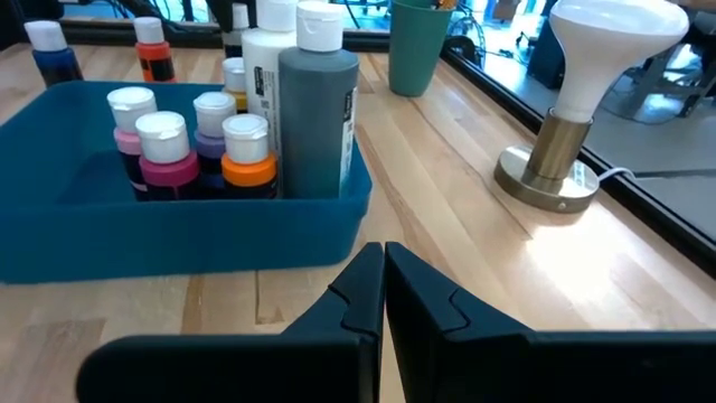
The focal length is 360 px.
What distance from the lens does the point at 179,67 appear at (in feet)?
1.855

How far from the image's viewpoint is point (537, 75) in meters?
3.580

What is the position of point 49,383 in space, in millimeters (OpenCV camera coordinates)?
(-159, 96, 188)

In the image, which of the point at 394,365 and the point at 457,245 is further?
the point at 457,245

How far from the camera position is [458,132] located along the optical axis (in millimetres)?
466

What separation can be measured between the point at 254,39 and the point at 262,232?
0.124 metres

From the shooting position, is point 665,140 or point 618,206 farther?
point 665,140

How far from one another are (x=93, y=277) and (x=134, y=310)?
0.041m

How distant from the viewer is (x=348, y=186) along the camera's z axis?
0.262 m

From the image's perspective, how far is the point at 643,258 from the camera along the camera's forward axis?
0.307 meters

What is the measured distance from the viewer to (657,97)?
359.8 cm

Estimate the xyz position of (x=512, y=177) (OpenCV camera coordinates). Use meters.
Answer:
(0.156, -0.022, 0.360)

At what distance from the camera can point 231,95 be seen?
0.815 ft

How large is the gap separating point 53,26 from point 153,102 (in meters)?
0.218

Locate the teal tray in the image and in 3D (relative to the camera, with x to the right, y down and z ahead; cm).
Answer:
(169, 240), at (-11.5, 2.5, 22.4)

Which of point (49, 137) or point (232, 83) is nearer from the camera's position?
point (232, 83)

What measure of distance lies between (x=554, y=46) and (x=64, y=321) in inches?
159.25

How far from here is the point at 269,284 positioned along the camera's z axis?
251 millimetres
